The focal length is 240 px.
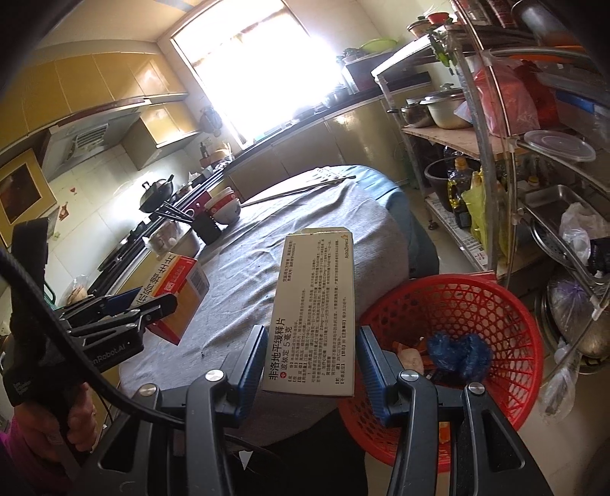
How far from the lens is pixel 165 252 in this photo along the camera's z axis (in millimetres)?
681

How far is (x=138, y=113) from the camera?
1.063 m

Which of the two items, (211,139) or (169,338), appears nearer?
(169,338)

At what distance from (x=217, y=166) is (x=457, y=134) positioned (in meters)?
1.821

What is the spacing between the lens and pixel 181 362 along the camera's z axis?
1.087 ft

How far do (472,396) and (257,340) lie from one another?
9.4 centimetres

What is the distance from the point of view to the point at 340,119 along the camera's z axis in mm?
1374

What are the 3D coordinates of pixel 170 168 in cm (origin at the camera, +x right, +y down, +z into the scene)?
(-131.1, -95.2, 180.7)

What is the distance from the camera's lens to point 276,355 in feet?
0.368

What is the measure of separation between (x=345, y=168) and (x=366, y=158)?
1048 mm

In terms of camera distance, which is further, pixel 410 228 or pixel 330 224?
pixel 330 224

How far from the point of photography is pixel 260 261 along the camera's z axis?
451 mm

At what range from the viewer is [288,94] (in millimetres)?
1718

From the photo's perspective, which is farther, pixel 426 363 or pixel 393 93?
pixel 393 93

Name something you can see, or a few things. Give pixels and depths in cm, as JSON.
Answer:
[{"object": "white box", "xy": [314, 316], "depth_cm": 12.2}, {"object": "basket", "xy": [507, 305], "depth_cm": 20.5}]

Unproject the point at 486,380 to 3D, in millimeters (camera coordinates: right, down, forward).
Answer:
(239, 151, 222)

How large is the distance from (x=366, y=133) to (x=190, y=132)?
1.584m

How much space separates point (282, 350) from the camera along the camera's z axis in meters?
0.113
